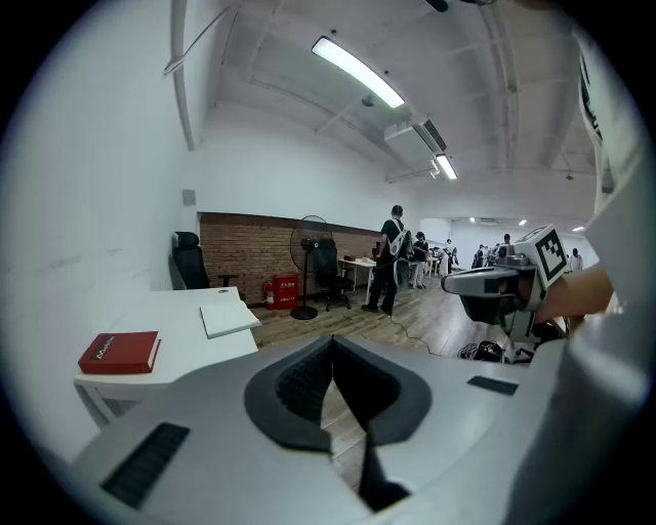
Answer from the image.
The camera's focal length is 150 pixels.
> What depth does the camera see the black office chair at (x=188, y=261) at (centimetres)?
118.5 centimetres.
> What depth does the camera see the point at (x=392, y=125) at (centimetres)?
184.6 centimetres.
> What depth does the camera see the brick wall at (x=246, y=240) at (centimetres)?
202.8 centimetres.
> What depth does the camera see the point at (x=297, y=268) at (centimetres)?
255.6 centimetres.
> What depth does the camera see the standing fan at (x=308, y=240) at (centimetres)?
208.2 centimetres.
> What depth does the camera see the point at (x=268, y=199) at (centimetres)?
199.3 centimetres.
